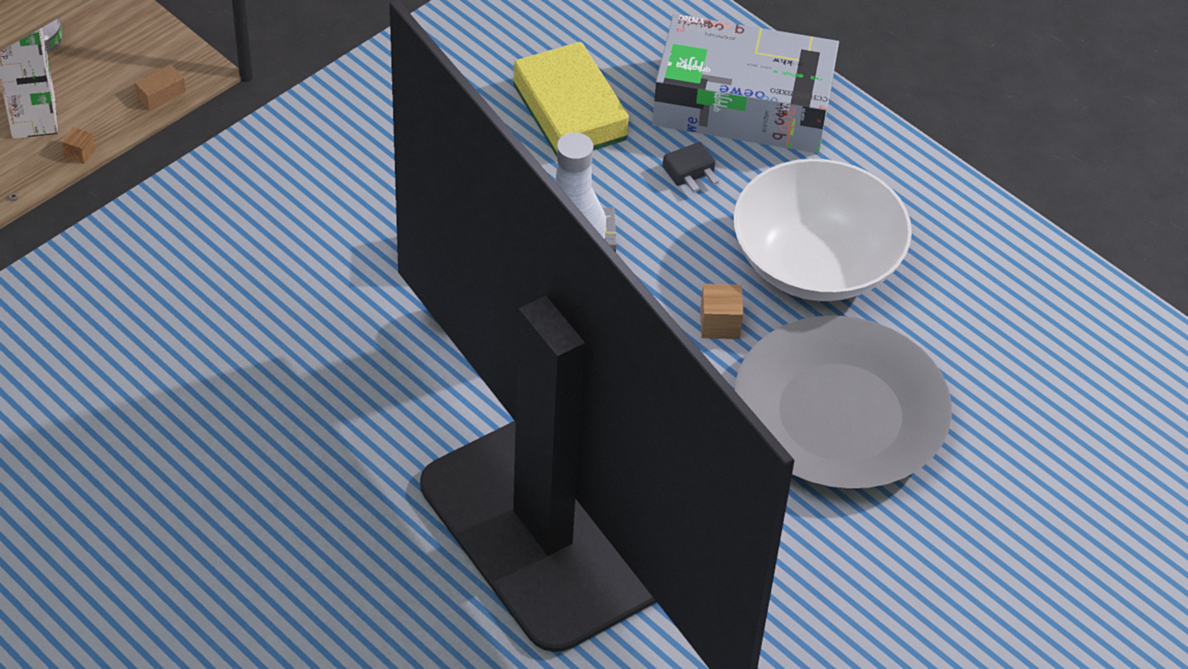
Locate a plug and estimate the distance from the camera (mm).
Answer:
[690,165], 2329 mm

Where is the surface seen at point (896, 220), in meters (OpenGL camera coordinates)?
(0.282, 0.107, -2.268)

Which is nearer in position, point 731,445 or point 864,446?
point 731,445

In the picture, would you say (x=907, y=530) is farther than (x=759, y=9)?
No

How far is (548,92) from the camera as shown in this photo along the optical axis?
2.363m

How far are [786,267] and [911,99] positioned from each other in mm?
1318

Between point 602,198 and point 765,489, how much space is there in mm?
693

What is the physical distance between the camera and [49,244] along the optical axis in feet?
7.406

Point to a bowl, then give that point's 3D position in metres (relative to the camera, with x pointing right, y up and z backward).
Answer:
[821, 228], at (0.216, 0.100, -2.304)

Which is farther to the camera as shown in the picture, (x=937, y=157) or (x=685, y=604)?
(x=937, y=157)

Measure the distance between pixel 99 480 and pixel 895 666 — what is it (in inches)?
27.41

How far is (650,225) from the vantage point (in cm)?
230.4

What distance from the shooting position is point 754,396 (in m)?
2.161

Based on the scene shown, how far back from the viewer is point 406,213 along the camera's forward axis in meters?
2.075

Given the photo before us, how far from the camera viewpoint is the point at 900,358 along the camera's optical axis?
219.5 centimetres

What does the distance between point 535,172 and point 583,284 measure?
90 mm

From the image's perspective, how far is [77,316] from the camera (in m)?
2.205

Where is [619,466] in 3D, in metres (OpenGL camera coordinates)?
(0.020, -0.103, -1.898)

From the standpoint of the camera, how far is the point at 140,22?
3554 mm
